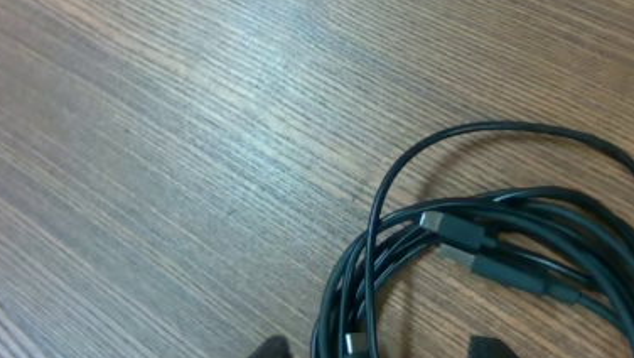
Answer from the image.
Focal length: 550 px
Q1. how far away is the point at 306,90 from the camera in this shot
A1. 24 centimeters

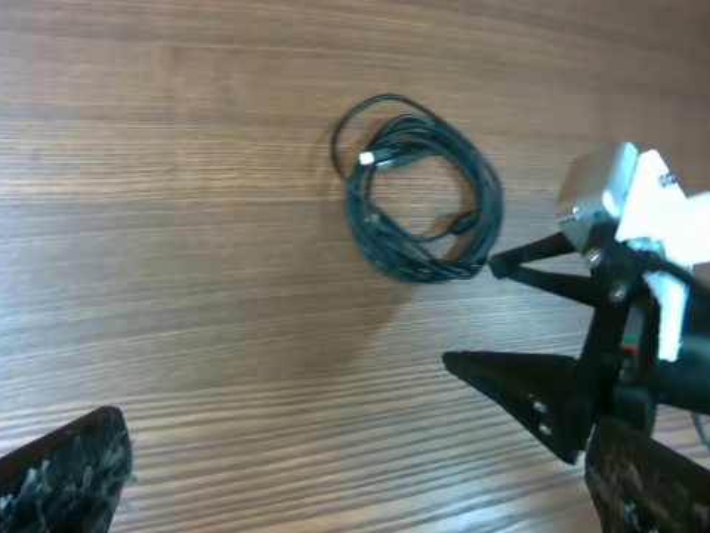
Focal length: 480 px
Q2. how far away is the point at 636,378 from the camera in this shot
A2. 19 centimeters

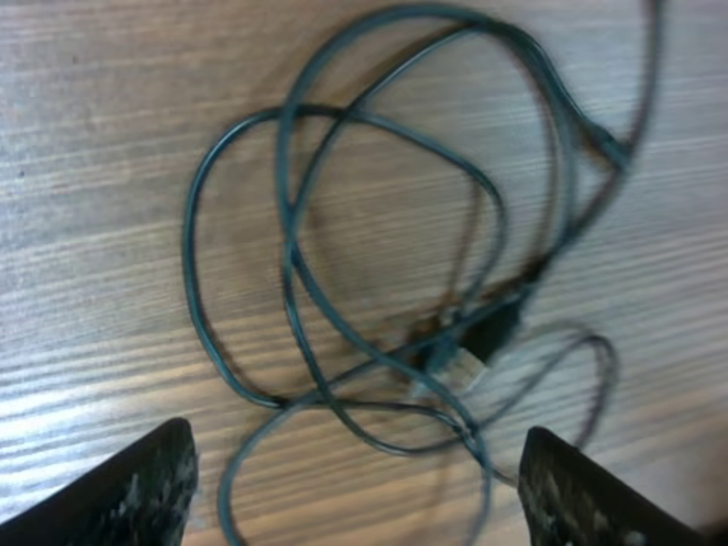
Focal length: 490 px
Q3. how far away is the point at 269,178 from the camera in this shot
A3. 17 centimeters

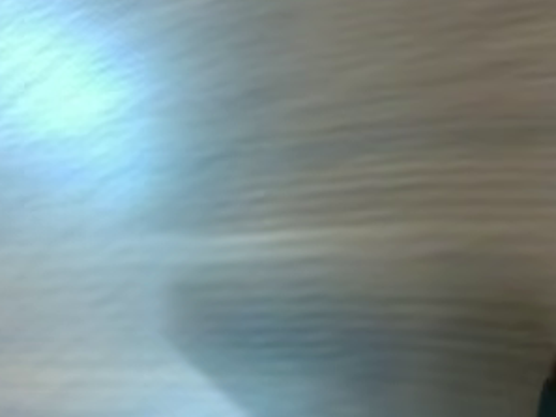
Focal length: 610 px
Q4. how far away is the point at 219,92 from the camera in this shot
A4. 10 centimeters

